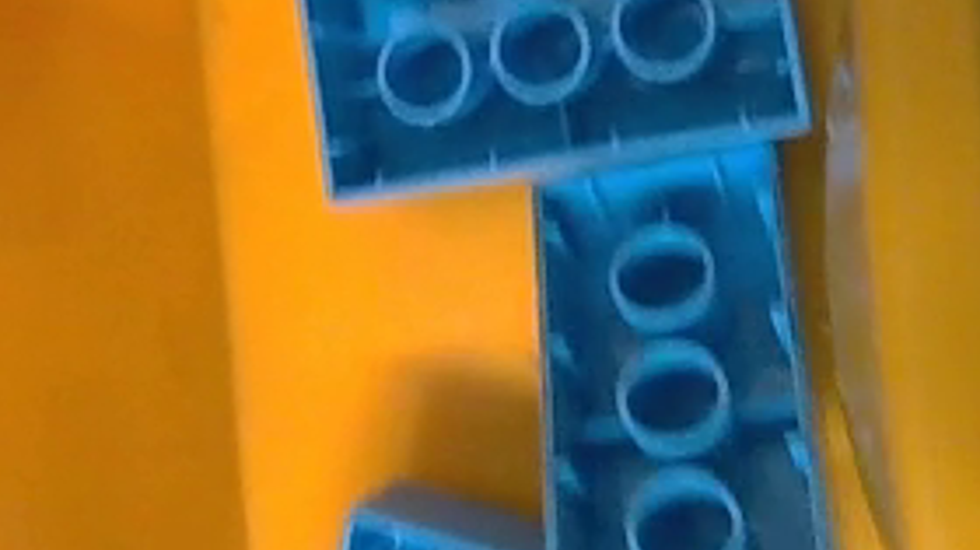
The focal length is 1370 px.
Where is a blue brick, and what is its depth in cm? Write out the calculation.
Position in the image: (607, 36)
Opposite edges: (316, 87), (788, 3)
Span in the image = √((788 − 316)² + (87 − 3)²) = 479 px
Real span ≈ 6.2 cm
Depth = focal length × real span / span in the image = 1370 × 6.2 / 479 = 17.7 cm
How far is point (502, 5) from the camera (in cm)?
18.0
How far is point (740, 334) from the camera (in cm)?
16.5
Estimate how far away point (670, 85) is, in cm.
17.0
